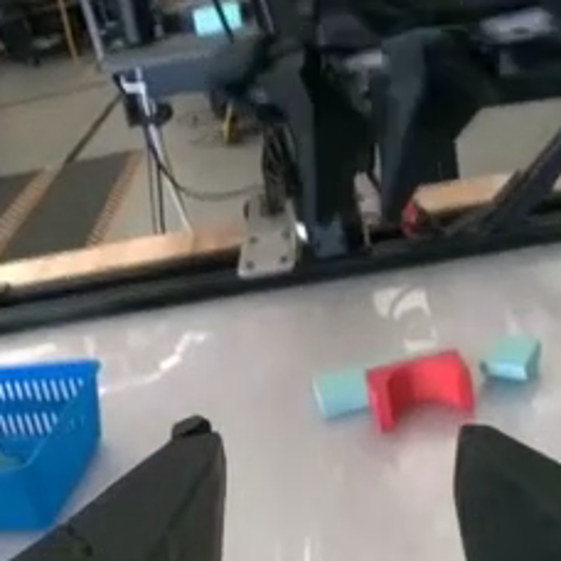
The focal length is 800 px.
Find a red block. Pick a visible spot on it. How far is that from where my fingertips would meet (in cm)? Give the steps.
Where the fingertips would meet: at (344, 456), depth ≈ 11.0 cm
Red block: at (429, 380), depth ≈ 50.4 cm
Ahead = object depth - fingertip depth = 50.4 - 11.0 = 39.4 cm
Right of the fingertips ≈ 9.1 cm
Down from the fingertips ≈ 2.0 cm
Straight-line distance = √(ahead² + right² + down²) = √(39.4² + 9.1² + 2.0²) = 40.5 cm
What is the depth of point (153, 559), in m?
0.067
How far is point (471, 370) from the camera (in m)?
0.534
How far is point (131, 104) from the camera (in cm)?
110.8
